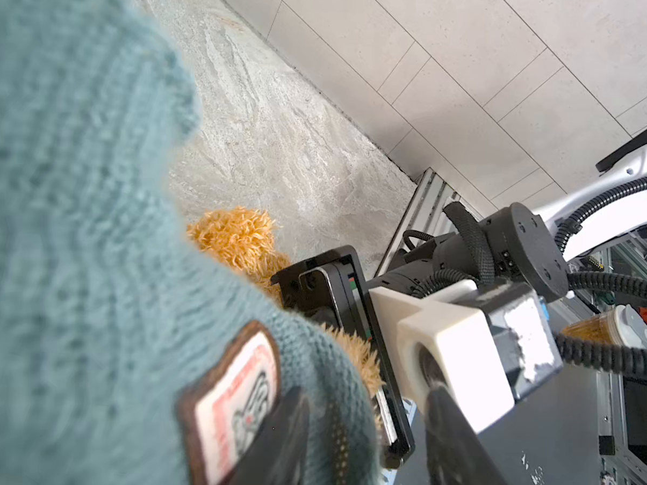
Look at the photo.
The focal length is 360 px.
Q: Is it false that the brown-edged label at pixel (224,406) sits right of the photo's centre?
A: yes
Q: Pushing the teal knitted garment at pixel (59,88) leftward: does that bring it nearer the image centre?
A: no
